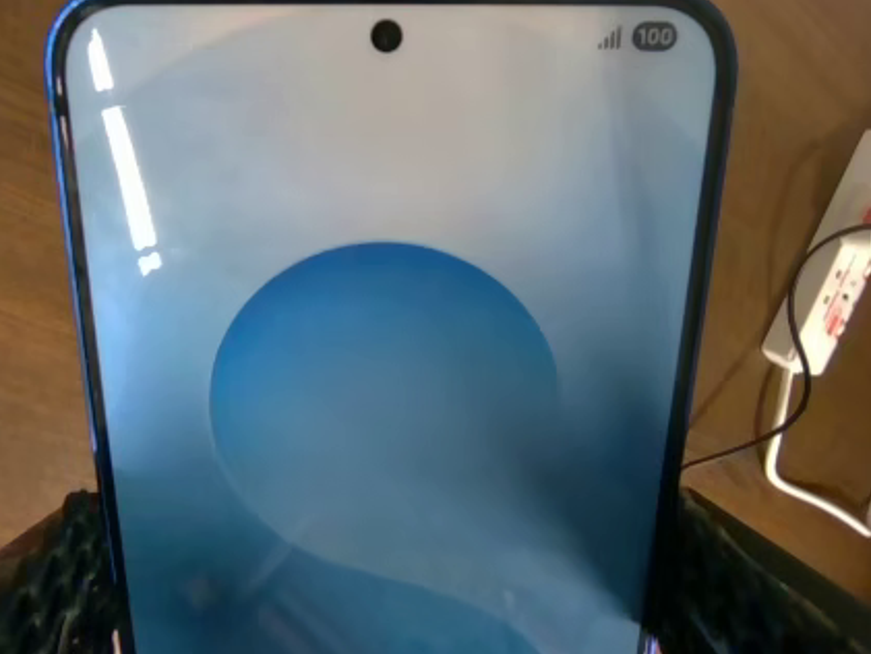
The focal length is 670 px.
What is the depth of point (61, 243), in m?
0.305
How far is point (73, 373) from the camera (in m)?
0.318
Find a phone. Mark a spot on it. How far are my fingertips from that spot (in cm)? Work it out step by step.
Where the fingertips would meet: at (385, 529), depth ~ 9.5 cm
Phone: at (387, 168), depth ~ 7.5 cm
Forward = object depth - fingertip depth = 7.5 - 9.5 = -2.0 cm
Right of the fingertips ~ 0.0 cm
Down from the fingertips ~ -4.7 cm
Total distance = sqrt(forward**2 + right**2 + down**2) = sqrt((-2.0)**2 + 0.0**2 + (-4.7)**2) = 5.1 cm
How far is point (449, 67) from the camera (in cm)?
7.2
